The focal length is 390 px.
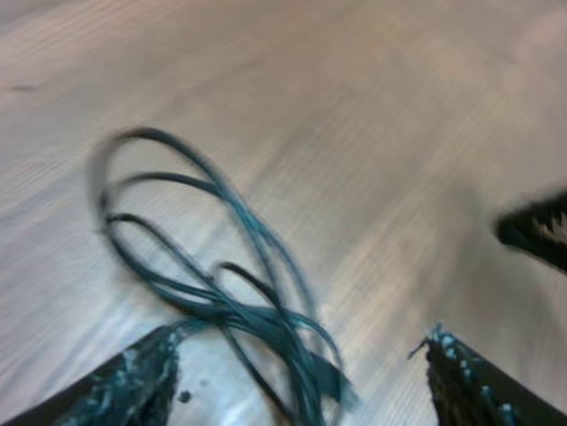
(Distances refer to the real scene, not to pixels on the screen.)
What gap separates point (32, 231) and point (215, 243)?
0.128m

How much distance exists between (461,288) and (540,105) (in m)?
0.305

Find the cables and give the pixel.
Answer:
(214,266)

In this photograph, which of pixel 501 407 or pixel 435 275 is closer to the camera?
pixel 501 407

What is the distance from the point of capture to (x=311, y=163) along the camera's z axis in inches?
14.16

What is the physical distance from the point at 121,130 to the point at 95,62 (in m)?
0.082

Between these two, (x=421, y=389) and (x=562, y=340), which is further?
(x=562, y=340)

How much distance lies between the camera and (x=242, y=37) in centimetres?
41.5

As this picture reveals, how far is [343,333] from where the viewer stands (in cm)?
29.4

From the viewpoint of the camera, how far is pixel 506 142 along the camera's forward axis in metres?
0.429

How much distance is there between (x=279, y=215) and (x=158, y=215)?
0.096 metres

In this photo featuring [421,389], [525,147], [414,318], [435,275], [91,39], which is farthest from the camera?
[525,147]

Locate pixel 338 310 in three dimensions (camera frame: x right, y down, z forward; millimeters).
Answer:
(44, 77, 301)

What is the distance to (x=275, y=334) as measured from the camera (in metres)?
0.285

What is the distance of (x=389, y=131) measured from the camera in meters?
0.397

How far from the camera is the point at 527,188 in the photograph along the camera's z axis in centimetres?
40.3

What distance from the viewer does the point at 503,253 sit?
1.172 feet

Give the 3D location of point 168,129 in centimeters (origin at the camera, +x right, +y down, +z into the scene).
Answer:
(-10.1, -7.3, 34.5)
